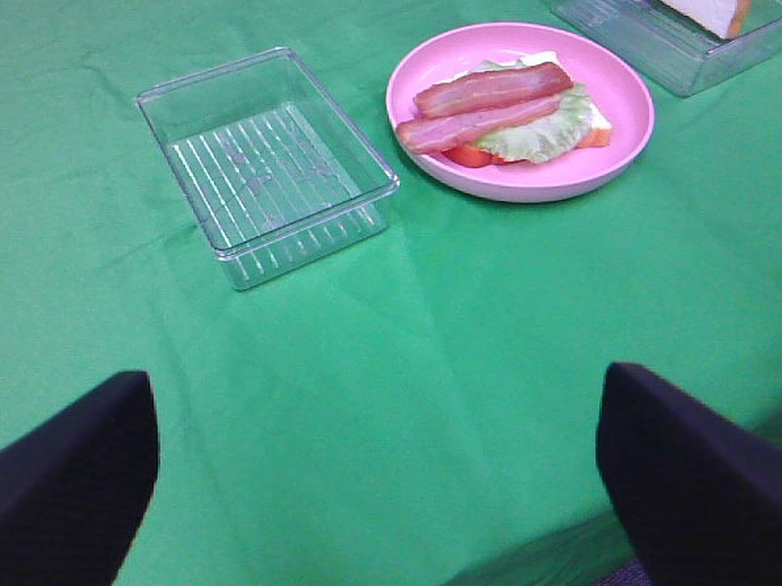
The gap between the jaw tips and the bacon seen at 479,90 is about 17.2 inches.
